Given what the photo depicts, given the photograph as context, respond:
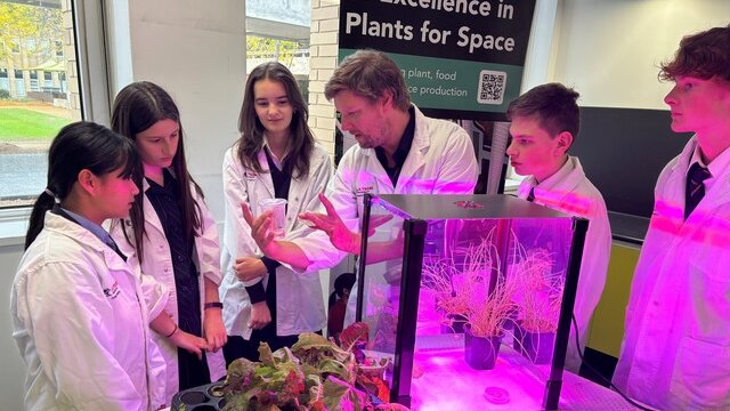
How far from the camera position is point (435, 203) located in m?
1.10

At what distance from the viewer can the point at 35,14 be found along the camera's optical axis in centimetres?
217

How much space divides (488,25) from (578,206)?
1671 mm

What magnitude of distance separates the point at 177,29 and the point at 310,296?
4.54ft

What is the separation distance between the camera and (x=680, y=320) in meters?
1.46

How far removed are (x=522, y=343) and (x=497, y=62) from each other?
7.24 feet

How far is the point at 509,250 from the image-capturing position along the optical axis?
1.11m

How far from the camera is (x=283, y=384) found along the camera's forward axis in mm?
826

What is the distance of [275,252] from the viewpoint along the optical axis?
5.21 ft

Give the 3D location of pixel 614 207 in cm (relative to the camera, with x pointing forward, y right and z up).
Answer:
(330, 178, -1)

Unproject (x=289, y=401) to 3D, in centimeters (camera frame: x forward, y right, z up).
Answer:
(81, -13, -34)

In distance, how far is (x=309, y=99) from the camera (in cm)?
289

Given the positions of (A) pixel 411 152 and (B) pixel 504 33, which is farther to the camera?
(B) pixel 504 33

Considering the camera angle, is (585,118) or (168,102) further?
(585,118)

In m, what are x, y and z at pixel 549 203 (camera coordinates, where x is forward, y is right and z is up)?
(1.63, 0.65, 0.01)

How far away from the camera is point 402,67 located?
8.54ft

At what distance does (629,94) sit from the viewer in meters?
3.40

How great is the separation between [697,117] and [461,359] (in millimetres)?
1045

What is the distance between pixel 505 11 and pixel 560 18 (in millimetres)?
1322

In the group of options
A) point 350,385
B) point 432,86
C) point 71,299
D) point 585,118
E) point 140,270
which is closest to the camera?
point 350,385

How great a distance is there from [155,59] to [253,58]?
0.63 metres

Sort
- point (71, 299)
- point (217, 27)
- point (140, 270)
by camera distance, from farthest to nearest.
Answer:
point (217, 27)
point (140, 270)
point (71, 299)

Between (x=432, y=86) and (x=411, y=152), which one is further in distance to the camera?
(x=432, y=86)
